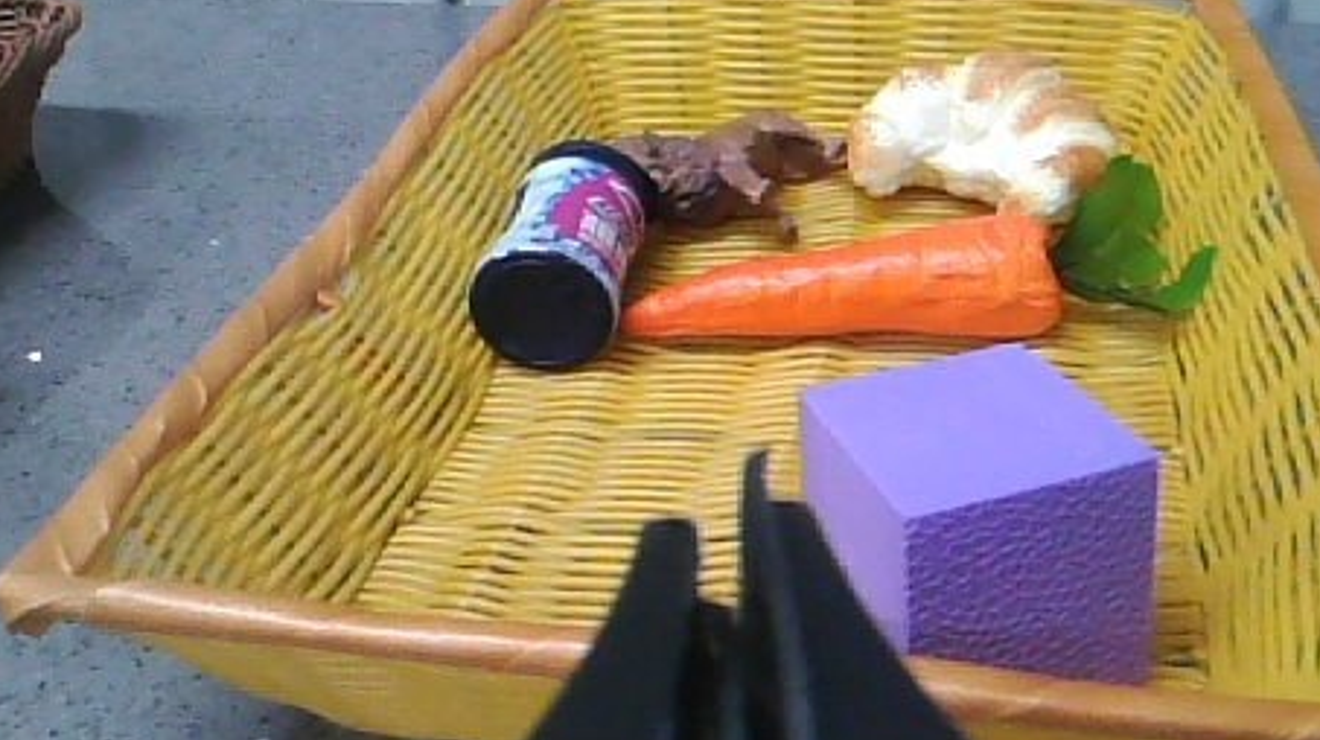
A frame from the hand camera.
If you stretched a string from the purple block at [983, 496] straight to the yellow basket at [374, 522], how long would it be (cm)? No need to be exact.
Answer:
18 cm
If you stretched a string from the carrot at [977, 275] straight to the dark jar at [549, 278], how long would it be (cm)? No need to be exact.
Answer:
14 cm
To pick up the dark jar, how wide is it across (cm)? No need to be exact.
Answer:
4 cm
What distance is the purple block from the camera at (cm)? No need to be exact.
Answer:
29 cm
